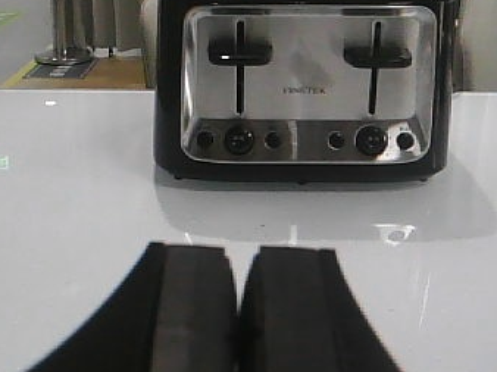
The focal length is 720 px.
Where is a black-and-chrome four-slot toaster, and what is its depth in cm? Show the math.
Pixel: (305, 71)
Endpoints: (157, 68), (450, 74)
Size in pixels = √((450 − 157)² + (74 − 68)²) = 293 px
True size ≈ 25.0 cm
Depth = focal length × true size ÷ size in pixels = 720 × 25.0 ÷ 293 = 61.4 cm
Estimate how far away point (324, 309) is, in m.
0.10
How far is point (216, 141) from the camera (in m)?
0.63
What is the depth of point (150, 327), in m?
0.09
